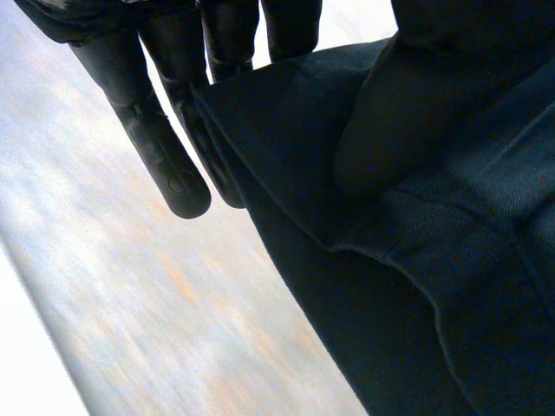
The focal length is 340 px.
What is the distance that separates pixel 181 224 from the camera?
564 mm

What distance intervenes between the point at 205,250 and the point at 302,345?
0.21 m

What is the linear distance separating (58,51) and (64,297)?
1.631ft

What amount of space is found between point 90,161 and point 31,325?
0.952 feet

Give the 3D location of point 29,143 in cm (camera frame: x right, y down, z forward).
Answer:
(-47.5, -12.9, 64.3)

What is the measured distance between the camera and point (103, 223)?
58.2 cm

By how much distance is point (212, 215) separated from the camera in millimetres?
562

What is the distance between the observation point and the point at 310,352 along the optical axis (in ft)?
1.61

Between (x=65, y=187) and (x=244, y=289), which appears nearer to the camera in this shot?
(x=244, y=289)

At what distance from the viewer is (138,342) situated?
524 mm

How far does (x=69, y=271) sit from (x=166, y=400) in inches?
10.51

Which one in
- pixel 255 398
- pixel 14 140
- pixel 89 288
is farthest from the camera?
pixel 14 140

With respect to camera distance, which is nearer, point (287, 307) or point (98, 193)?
point (287, 307)

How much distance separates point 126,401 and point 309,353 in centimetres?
28.3

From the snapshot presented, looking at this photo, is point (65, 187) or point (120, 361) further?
point (65, 187)

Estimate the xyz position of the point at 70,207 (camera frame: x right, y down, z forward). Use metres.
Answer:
(-0.367, -0.006, 0.598)

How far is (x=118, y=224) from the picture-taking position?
0.58 m

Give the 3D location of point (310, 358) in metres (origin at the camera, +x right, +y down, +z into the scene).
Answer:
(0.046, 0.212, 0.488)

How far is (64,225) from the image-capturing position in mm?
591

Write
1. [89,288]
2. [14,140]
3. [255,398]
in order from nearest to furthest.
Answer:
[255,398] < [89,288] < [14,140]

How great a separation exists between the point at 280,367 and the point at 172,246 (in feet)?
0.83

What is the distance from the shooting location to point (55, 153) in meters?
0.63

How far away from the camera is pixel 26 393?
1.602ft
